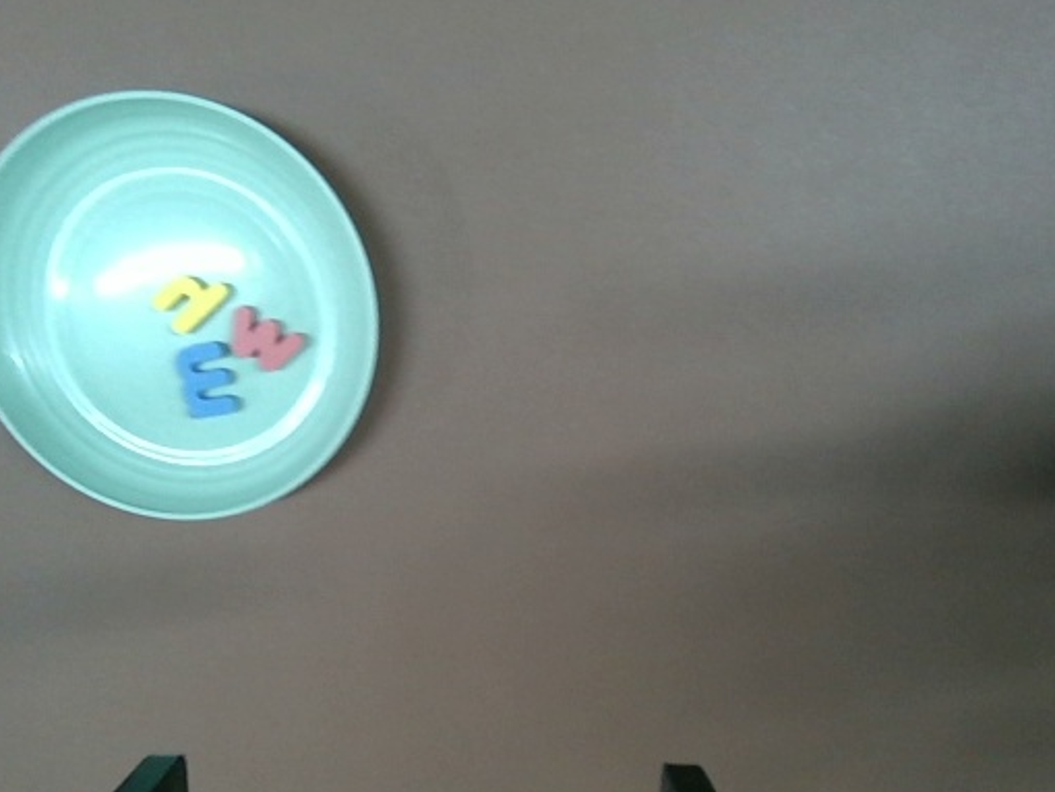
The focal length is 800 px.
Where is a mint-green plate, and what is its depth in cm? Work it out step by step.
Pixel: (131, 191)
Opposite edges: (8, 146), (324, 462)
Apparent size = √((324 - 8)² + (462 - 146)²) = 447 px
Actual size ≈ 20.0 cm
Distance = focal length · actual size / apparent size = 800 · 20.0 / 447 = 35.8 cm
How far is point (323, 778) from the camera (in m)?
0.485
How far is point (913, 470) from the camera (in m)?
0.434
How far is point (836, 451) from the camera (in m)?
0.430
